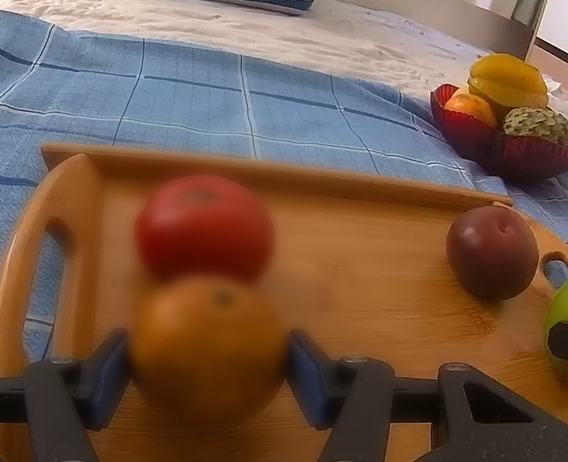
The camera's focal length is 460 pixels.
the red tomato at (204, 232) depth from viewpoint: 0.198 m
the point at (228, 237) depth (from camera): 0.201 m
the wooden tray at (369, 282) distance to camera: 0.262 m
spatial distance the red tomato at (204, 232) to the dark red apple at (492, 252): 0.174 m
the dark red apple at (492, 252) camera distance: 0.262 m
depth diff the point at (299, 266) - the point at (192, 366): 0.135 m
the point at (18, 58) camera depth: 0.388 m
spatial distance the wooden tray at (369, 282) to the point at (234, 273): 0.091 m
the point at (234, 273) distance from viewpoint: 0.206 m
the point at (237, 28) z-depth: 0.731 m
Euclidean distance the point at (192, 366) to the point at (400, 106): 0.524 m
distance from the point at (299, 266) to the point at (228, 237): 0.066 m
